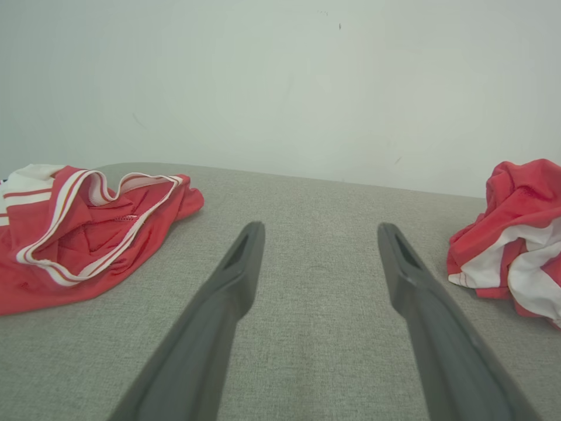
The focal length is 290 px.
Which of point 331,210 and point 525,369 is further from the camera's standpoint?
point 331,210

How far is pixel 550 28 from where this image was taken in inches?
19.92

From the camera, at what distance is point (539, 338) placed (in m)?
0.21

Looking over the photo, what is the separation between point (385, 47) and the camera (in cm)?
54.9

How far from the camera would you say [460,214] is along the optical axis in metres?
0.40

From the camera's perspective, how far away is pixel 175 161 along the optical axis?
2.227ft

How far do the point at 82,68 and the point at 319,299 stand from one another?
673mm

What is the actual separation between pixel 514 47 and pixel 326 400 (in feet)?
2.41

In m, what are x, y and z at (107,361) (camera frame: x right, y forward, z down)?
(-0.119, 0.197, 0.104)

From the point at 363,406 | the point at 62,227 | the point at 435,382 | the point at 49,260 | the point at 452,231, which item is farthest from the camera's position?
the point at 452,231

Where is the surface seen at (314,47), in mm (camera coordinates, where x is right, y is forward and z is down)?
(67, 560, -321)

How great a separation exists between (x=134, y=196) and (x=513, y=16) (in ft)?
2.44

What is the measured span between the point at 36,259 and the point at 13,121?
2.134 feet

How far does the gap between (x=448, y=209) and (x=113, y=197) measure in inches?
17.38

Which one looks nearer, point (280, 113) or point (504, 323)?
point (504, 323)

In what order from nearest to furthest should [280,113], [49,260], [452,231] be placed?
1. [49,260]
2. [452,231]
3. [280,113]

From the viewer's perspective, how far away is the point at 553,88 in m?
0.55

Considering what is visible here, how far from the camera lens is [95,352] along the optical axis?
0.20 metres

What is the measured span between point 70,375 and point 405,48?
26.93 inches

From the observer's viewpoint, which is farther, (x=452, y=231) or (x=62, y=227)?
(x=452, y=231)

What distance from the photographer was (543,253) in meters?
0.21

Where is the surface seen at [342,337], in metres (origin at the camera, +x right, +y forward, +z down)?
(0.049, 0.213, 0.100)

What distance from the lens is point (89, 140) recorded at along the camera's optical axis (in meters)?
0.67
